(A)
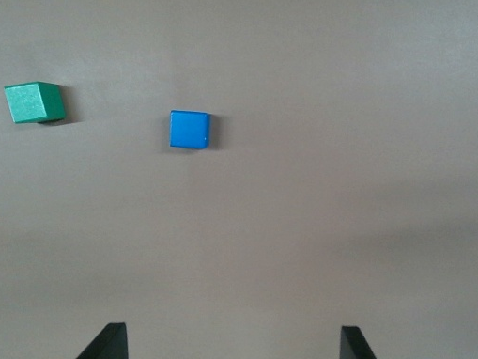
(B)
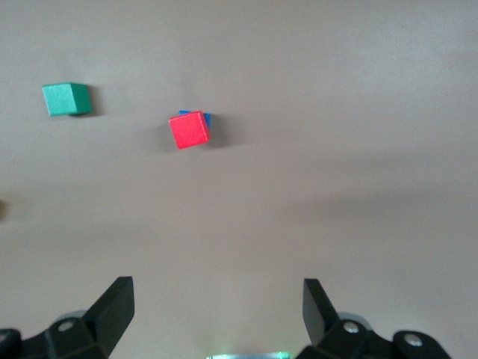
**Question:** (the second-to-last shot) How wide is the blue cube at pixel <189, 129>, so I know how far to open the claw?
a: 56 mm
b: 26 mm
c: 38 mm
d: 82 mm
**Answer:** a: 56 mm

